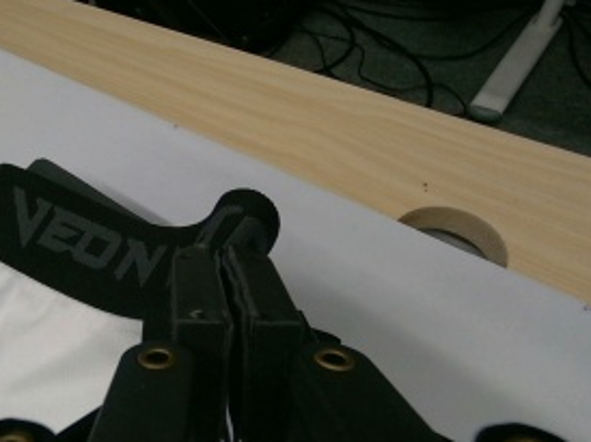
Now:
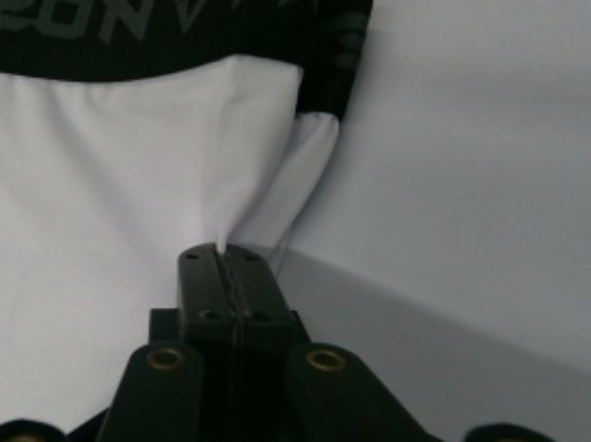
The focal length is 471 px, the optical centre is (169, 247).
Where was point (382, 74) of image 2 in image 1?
hidden
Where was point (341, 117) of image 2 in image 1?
hidden
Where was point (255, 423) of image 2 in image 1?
on the gripper
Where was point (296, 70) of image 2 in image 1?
hidden
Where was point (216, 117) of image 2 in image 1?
hidden
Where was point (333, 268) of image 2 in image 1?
out of view
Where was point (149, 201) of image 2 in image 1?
out of view
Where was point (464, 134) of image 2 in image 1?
out of view
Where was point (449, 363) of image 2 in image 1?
out of view
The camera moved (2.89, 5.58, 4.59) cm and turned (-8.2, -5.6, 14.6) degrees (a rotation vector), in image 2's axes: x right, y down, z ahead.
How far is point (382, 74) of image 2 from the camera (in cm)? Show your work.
Match in image 1: hidden, so can't triangulate
Estimated depth ≈ 11.9 cm
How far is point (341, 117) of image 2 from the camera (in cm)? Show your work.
Match in image 1: hidden, so can't triangulate
Estimated depth ≈ 11.4 cm
